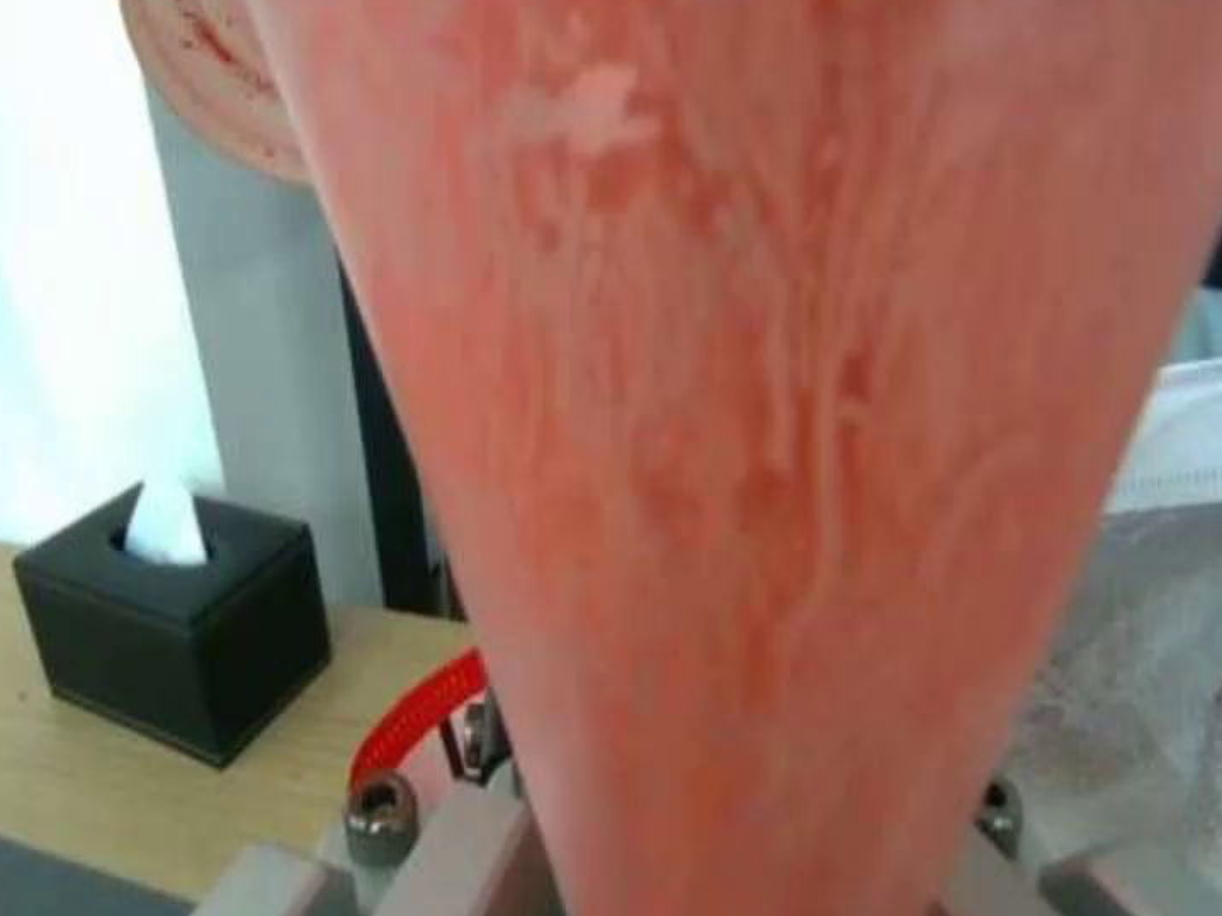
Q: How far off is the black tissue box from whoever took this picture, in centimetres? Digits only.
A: 55.3
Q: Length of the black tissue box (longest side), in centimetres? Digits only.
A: 22.8
